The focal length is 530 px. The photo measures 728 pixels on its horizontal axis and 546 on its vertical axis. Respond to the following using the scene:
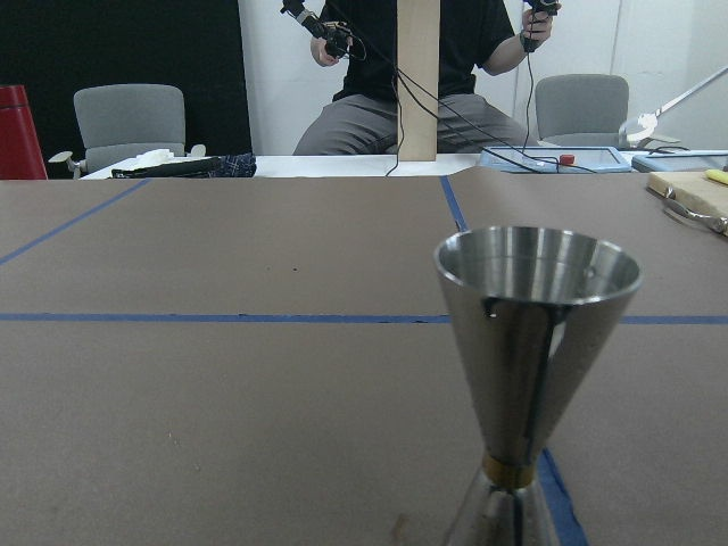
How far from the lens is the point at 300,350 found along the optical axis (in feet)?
1.03

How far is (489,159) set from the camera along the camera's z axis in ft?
3.78

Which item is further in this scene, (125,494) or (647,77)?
(647,77)

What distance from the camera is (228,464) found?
23.1 cm

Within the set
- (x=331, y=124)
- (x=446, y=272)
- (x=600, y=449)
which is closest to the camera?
(x=446, y=272)

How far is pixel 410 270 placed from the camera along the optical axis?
0.42 m

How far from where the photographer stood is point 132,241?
504mm

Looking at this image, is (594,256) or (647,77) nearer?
(594,256)

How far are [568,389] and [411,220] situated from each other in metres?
0.42

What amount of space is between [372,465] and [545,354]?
13.3cm

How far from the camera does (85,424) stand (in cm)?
25.8

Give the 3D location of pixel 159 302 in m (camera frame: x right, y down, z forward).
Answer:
(-0.148, 0.019, 0.382)

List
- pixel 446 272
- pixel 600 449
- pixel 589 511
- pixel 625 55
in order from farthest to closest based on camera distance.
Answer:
pixel 625 55 → pixel 600 449 → pixel 589 511 → pixel 446 272

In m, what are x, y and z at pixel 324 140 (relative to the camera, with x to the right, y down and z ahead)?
(-0.109, -0.372, 1.451)

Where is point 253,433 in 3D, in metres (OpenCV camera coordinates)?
(-0.052, 0.074, 0.249)

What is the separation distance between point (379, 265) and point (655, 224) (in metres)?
0.28

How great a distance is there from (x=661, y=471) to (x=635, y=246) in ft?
0.92

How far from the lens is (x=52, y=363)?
1.016 feet

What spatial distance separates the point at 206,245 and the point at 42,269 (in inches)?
5.31

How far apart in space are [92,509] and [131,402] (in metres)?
0.07

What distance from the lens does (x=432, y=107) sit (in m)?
1.25

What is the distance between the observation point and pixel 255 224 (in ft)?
1.78

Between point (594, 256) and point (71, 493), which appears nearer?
point (594, 256)
